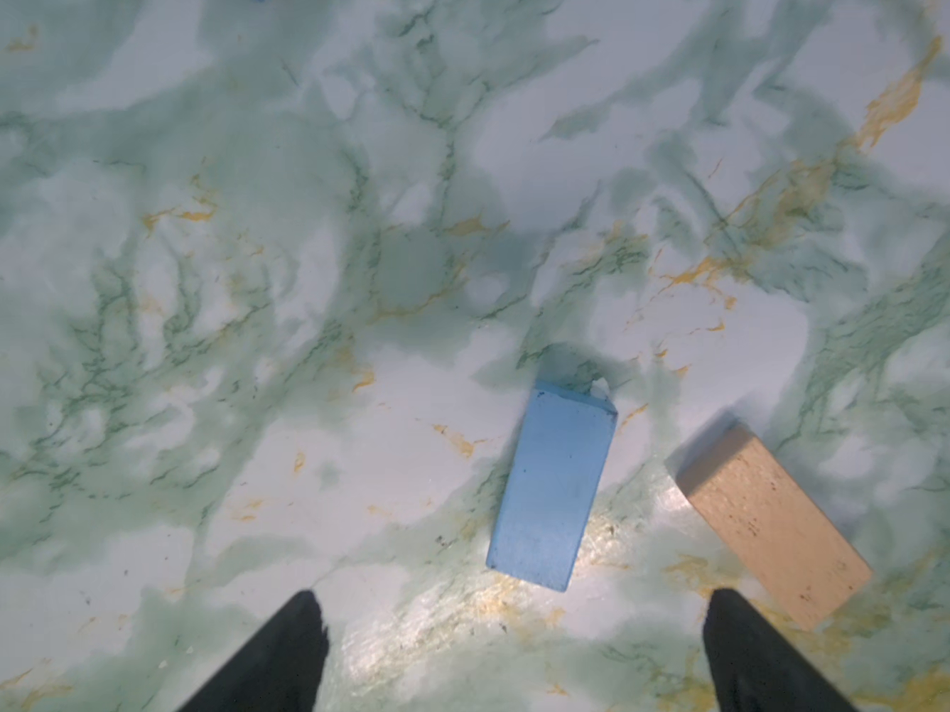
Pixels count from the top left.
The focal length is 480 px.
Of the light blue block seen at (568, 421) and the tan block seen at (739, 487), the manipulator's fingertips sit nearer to the light blue block.
